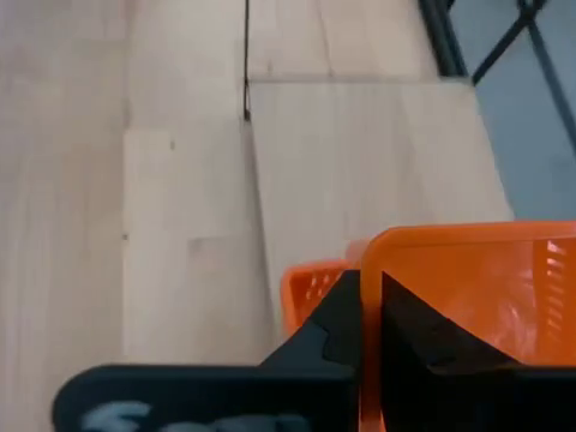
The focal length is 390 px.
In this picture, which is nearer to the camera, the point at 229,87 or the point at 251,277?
the point at 251,277

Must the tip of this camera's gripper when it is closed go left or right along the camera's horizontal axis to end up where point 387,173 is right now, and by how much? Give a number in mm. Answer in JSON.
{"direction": "right", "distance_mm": 54}

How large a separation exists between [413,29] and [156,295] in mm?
363

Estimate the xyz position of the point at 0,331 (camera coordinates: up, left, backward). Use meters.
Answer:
(-0.075, 0.185, -0.267)

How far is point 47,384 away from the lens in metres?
0.259

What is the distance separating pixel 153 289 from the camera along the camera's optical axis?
0.286 meters

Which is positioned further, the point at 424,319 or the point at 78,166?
the point at 78,166

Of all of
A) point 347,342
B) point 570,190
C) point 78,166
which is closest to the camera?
point 347,342

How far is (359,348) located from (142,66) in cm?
35.0

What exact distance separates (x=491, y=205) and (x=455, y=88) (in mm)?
111

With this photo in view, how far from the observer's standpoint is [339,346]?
63mm

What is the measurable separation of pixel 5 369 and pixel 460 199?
12.92 inches

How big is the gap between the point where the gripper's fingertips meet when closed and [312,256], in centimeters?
15.2

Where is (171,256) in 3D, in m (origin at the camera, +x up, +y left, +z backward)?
(-0.030, 0.085, -0.295)

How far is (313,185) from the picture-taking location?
277 millimetres

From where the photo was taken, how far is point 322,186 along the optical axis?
0.277 meters

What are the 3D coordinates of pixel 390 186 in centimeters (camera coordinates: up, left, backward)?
(2.2, -7.6, -28.3)

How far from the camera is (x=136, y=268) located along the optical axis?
0.289m

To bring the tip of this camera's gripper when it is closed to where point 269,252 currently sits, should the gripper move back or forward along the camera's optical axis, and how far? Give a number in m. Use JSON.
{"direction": "forward", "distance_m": 0.150}

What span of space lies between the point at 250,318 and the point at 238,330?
12 millimetres

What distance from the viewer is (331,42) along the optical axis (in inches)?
15.12

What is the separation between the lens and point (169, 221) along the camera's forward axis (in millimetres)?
304

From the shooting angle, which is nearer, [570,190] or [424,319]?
[424,319]

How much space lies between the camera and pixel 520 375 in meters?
0.034

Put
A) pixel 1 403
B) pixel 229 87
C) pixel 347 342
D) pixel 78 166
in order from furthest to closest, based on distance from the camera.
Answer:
pixel 229 87 > pixel 78 166 > pixel 1 403 > pixel 347 342

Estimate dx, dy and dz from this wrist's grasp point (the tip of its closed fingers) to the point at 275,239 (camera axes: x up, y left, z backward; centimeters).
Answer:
(0.4, 2.8, -15.3)

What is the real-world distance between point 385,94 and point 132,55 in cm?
22.1
